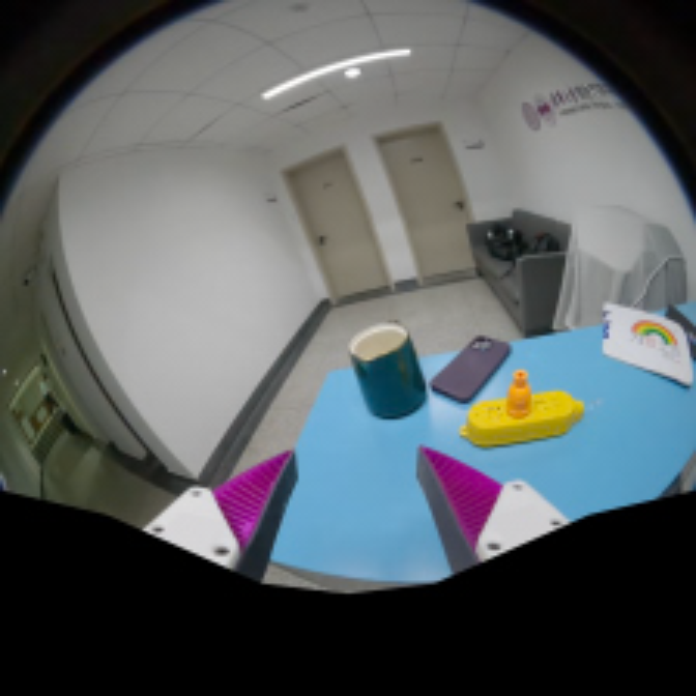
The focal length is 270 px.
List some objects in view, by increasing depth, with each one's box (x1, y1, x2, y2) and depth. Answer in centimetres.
1. orange plastic bottle: [506, 370, 531, 419]; 26.5 cm
2. yellow plastic toy: [460, 370, 584, 447]; 26.8 cm
3. teal ceramic mug: [348, 323, 426, 419]; 35.1 cm
4. purple smartphone: [429, 336, 510, 401]; 40.3 cm
5. gray sofa: [469, 208, 572, 336]; 141.3 cm
6. black bag: [528, 233, 559, 255]; 160.7 cm
7. black bag: [485, 224, 528, 261]; 211.0 cm
8. beige door: [379, 127, 475, 280]; 285.5 cm
9. beige door: [286, 152, 388, 298]; 310.7 cm

